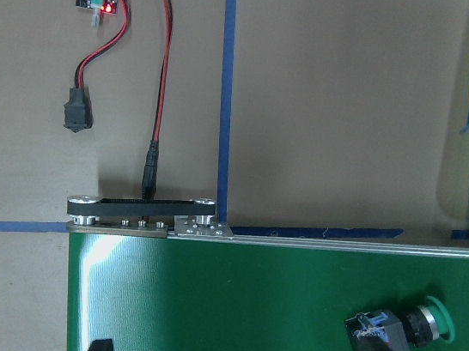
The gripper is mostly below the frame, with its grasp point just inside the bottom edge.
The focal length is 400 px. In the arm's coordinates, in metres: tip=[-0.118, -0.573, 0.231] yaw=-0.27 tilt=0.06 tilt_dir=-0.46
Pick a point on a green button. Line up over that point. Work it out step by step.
Green button: pixel (405, 326)
Spot straight below the gripper: (206, 248)
Error right in the image ≈ 0.163 m
Error up in the image ≈ -0.068 m
Image right, in the arm's axes = (cos(yaw), sin(yaw)) = (cos(-0.27), sin(-0.27)) = (0.964, -0.267)
Image up, in the arm's axes = (-sin(yaw), cos(yaw)) = (0.267, 0.964)
Move = error right * image right + error up * image up = 0.163 * (0.964, -0.267) + (-0.068) * (0.267, 0.964) = (0.139, -0.109) m
New position = tip + move = (-0.118, -0.573) + (0.139, -0.109) = (0.021, -0.682) m
Distance to move = sqrt(0.139^2 + (-0.109)^2) = 0.177 m
Lined up before the move (within 0.02 m)? 0.177 >= 0.02, so no
